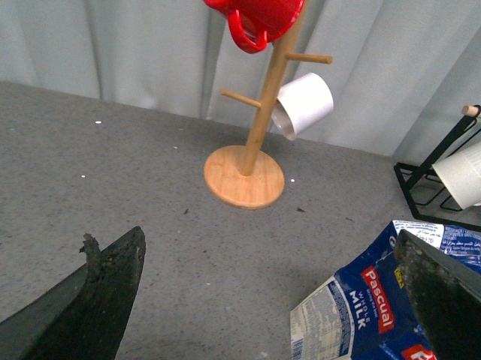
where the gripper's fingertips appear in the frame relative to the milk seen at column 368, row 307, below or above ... above
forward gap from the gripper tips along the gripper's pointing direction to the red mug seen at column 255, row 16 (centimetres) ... 21.5
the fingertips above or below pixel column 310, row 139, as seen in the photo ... below
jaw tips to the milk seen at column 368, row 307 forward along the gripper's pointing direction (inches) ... 2.8
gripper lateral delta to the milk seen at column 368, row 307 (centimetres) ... right 8.7
